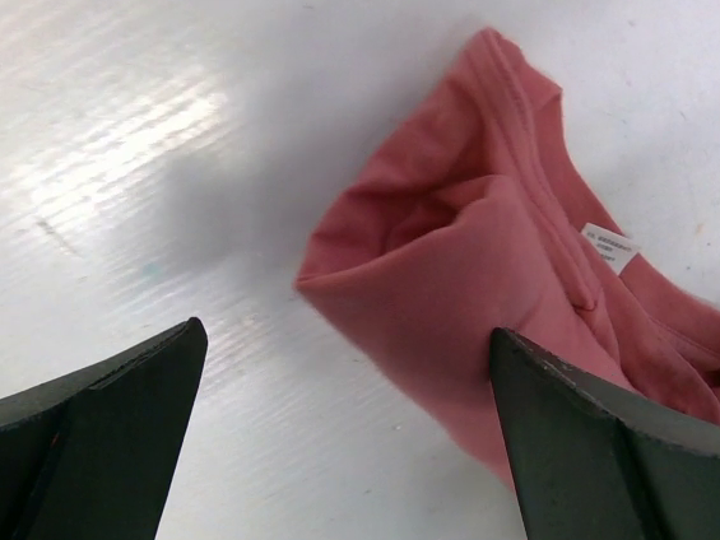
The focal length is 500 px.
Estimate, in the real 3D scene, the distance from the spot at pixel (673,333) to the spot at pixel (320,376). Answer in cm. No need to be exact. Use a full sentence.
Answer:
The spot at pixel (320,376) lies at a distance from the spot at pixel (673,333) of about 17 cm.
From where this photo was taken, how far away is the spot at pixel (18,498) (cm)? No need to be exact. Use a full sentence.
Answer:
The estimated depth of the spot at pixel (18,498) from the camera is 7 cm.
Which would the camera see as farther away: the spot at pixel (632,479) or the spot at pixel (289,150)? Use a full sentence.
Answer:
Of the two, the spot at pixel (632,479) and the spot at pixel (289,150), the farther is the spot at pixel (289,150).
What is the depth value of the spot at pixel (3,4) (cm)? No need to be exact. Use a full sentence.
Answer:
The distance between the lens and the spot at pixel (3,4) is 15 cm.
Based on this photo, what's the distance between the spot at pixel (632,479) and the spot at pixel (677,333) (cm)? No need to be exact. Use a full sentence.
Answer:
A straight line from the spot at pixel (632,479) to the spot at pixel (677,333) would be 20 cm long.
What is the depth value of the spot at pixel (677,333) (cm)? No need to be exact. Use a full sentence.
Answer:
Relative to the camera, the spot at pixel (677,333) sits at a depth of 23 cm.
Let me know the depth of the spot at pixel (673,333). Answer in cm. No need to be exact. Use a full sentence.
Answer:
The camera sees the spot at pixel (673,333) at a depth of 23 cm.
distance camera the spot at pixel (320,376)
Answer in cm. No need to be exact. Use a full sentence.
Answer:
The spot at pixel (320,376) appears at a camera distance of 21 cm.
